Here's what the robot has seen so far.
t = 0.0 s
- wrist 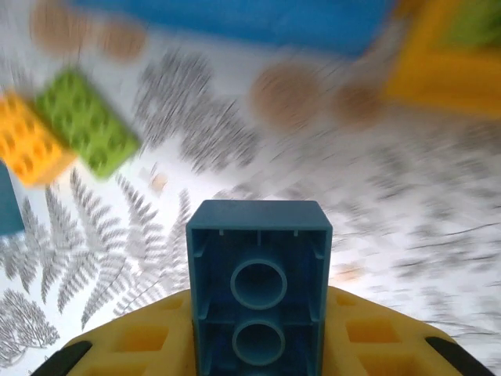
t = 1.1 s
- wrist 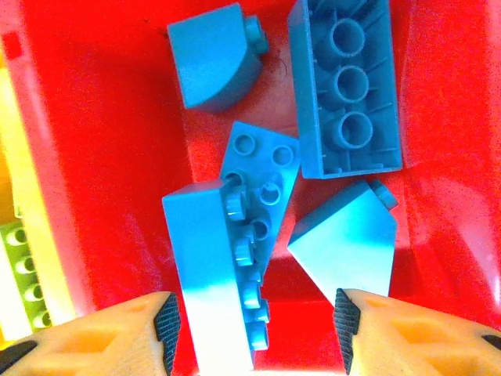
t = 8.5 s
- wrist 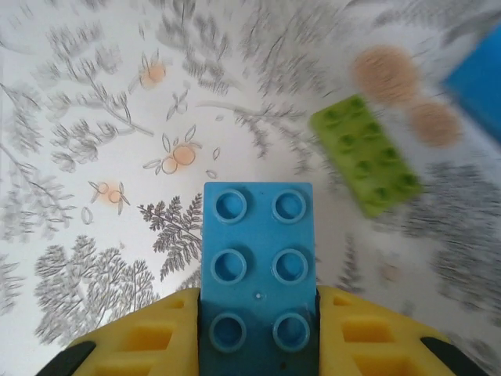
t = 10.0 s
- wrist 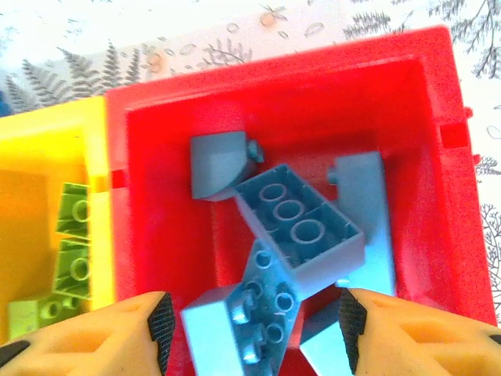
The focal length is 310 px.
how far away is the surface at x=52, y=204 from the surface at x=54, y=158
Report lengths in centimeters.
5.8 centimeters
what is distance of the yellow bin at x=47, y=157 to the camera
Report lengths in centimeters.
16.3 centimeters
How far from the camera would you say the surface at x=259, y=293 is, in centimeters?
13.9 centimeters
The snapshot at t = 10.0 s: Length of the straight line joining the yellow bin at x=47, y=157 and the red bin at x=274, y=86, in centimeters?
13.2 centimeters
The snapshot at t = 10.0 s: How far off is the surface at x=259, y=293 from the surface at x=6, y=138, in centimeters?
12.7 centimeters
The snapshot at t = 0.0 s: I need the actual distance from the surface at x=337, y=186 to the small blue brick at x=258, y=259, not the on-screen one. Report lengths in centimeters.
12.5 centimeters
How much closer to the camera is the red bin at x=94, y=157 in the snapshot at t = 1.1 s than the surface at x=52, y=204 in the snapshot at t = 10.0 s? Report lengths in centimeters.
11.2 centimeters
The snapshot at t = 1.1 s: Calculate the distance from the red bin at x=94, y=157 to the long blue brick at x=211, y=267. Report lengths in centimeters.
5.1 centimeters
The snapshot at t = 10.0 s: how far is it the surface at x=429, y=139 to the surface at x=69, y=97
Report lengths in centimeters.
22.8 centimeters
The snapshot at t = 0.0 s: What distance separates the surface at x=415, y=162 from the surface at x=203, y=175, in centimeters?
12.6 centimeters
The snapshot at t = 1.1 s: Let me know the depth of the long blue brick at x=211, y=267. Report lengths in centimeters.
10.1 centimeters
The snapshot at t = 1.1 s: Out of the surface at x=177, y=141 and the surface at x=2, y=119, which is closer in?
The surface at x=2, y=119
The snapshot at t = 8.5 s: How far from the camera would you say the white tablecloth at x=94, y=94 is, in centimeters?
18.3 centimeters
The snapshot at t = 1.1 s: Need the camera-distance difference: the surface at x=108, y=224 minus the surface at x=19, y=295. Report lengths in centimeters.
-6.0 centimeters
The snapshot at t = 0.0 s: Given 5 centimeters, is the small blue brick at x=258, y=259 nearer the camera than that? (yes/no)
No
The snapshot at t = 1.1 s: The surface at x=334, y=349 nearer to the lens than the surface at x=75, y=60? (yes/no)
No
